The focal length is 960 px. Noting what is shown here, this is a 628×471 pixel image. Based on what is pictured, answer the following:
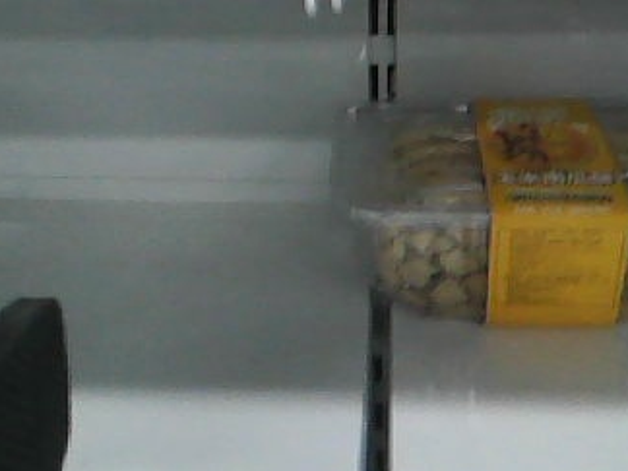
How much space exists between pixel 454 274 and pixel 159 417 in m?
0.18

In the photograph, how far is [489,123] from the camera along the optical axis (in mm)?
590

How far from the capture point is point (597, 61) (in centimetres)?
62.7

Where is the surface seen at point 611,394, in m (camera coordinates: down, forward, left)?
(0.084, 0.516, -0.158)

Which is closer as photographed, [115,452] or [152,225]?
[115,452]

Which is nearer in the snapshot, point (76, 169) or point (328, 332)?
point (328, 332)

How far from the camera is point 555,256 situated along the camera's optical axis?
20.36 inches

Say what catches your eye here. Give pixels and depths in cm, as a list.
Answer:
- yellow label (557, 214): 50.1 cm

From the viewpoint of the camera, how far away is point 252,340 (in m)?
0.57

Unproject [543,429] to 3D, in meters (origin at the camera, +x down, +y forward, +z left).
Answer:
(0.098, 0.501, -0.117)

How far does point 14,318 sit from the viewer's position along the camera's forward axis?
108mm

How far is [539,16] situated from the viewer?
24.28 inches

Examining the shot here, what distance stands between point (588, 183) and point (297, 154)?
0.23 metres

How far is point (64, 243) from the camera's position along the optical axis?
2.210ft

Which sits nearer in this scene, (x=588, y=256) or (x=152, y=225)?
(x=588, y=256)

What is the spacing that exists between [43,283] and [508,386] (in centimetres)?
30.1

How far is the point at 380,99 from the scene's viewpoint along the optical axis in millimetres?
657

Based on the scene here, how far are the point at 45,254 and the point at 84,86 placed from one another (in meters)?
0.12
